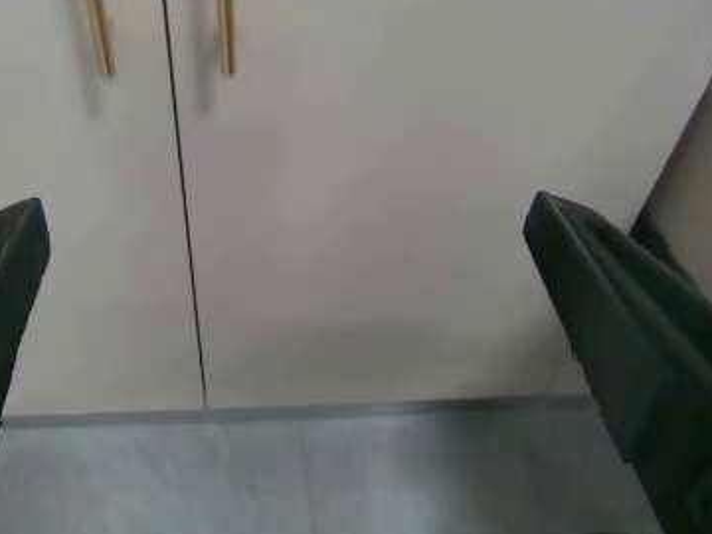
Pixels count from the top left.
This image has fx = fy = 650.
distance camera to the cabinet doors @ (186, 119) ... 43.6 cm
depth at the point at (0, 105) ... 40.3 cm
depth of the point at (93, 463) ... 73.4 cm
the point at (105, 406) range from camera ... 66.7 cm
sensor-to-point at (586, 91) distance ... 48.0 cm
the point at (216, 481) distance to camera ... 74.7 cm
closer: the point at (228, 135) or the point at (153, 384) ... the point at (228, 135)
